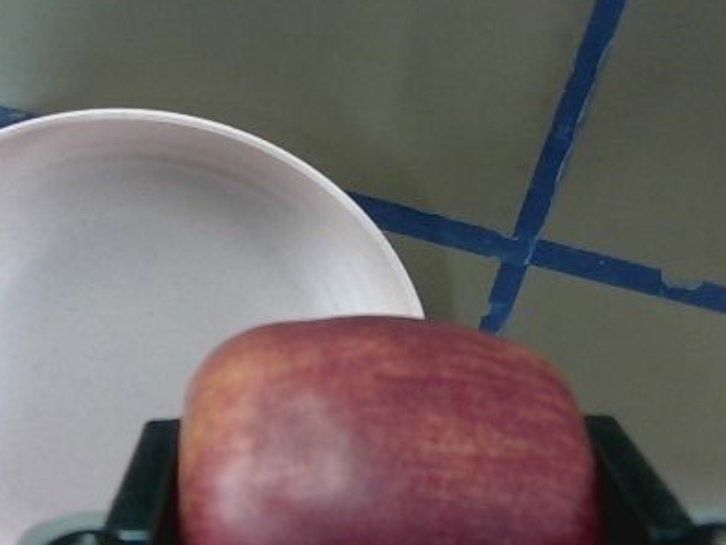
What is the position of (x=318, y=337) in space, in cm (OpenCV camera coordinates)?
(-0.7, 1.1, 14.4)

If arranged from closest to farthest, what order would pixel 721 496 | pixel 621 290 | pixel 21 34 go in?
pixel 21 34
pixel 621 290
pixel 721 496

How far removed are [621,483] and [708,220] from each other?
208mm

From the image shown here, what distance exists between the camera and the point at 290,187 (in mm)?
265

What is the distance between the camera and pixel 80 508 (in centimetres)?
30.7

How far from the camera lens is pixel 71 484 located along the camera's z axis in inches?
11.97

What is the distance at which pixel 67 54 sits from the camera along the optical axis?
0.867 ft

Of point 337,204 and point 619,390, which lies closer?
point 337,204

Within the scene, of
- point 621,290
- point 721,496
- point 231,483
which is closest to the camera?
point 231,483

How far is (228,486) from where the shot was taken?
0.127m

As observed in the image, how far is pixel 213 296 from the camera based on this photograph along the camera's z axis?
0.955 feet

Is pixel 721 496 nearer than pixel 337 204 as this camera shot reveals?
No

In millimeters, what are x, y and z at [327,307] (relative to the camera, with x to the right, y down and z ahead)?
(-12, 12, 292)

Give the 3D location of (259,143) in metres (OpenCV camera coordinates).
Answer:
(-0.030, -0.038, 0.252)

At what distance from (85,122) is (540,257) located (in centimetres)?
16.0

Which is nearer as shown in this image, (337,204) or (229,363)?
(229,363)

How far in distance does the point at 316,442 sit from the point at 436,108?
18.0 centimetres

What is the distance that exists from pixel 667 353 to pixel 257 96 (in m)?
0.178

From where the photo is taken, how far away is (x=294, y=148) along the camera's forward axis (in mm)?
284

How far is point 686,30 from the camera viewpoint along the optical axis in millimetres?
289

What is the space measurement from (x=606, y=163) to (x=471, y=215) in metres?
0.049

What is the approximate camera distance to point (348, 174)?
0.289 metres

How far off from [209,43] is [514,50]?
9.9cm
